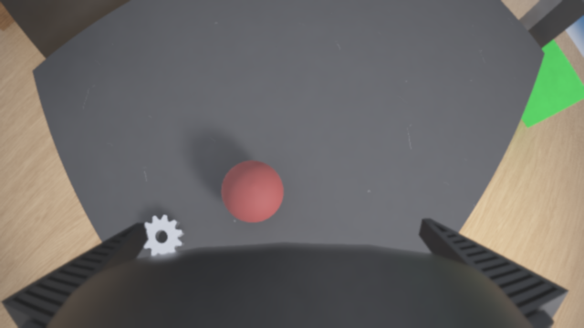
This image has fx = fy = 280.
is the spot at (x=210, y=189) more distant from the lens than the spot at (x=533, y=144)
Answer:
No.
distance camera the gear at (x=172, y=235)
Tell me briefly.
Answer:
I'd estimate 0.241 m.
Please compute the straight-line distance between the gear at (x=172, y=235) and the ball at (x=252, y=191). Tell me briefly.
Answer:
The distance is about 0.096 m.
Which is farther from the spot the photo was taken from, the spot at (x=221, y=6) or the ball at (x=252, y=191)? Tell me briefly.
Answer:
The spot at (x=221, y=6) is further away.
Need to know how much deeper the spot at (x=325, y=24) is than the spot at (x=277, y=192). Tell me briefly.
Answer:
The gap is 0.124 m.
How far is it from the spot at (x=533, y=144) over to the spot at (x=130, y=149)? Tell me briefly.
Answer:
Best guess: 1.903 m.
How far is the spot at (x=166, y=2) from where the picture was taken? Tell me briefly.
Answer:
Depth: 0.330 m.
